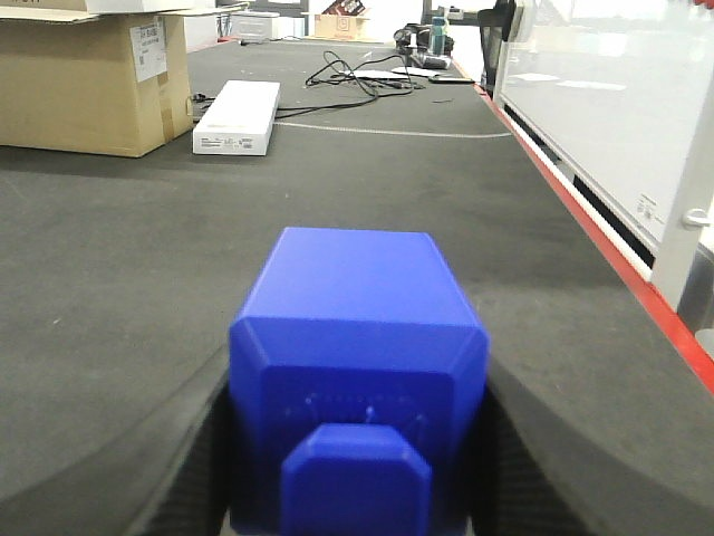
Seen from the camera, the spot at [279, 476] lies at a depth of 9cm.
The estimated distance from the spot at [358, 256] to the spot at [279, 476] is 6cm.
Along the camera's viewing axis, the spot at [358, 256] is 13cm out.
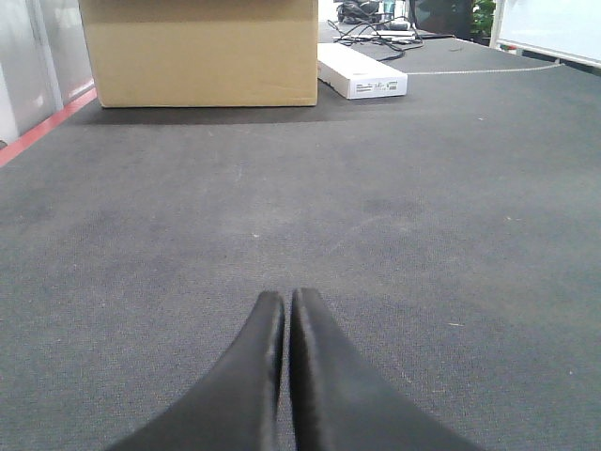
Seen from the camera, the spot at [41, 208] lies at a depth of 56cm.
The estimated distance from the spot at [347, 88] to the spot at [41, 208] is 68cm.
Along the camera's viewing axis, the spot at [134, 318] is 37cm out.
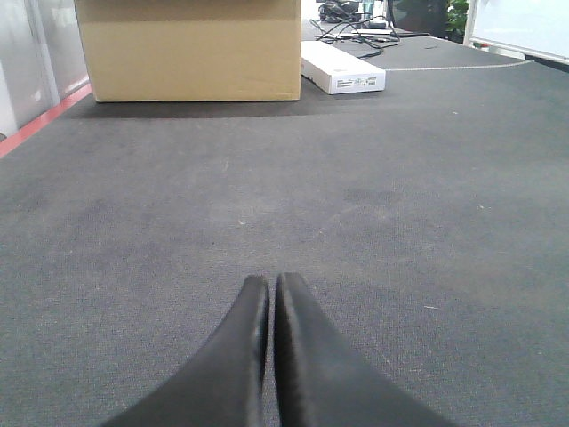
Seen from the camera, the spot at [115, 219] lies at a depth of 50cm.
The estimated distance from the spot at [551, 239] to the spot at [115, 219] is 46cm.
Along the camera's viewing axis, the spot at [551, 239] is 45cm out.
